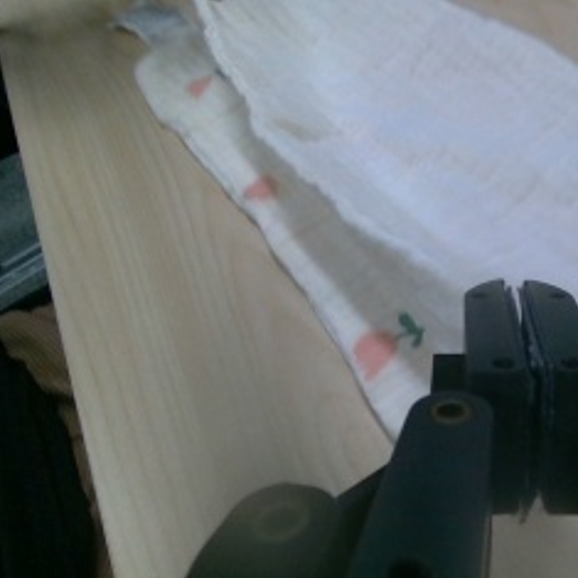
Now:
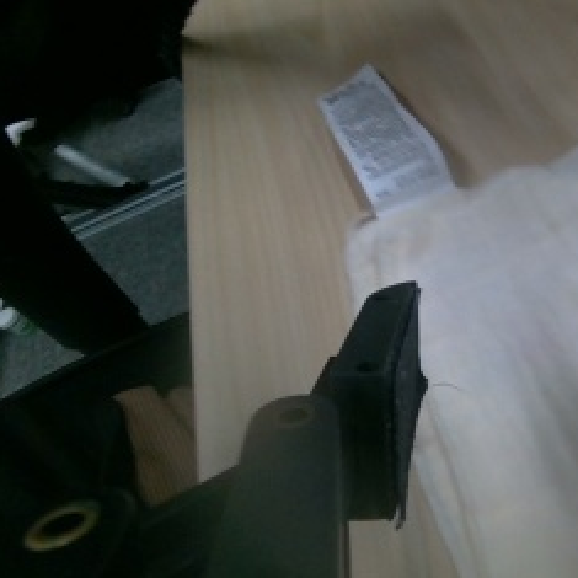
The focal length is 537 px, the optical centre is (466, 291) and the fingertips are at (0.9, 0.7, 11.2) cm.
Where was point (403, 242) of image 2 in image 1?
[180, 71]
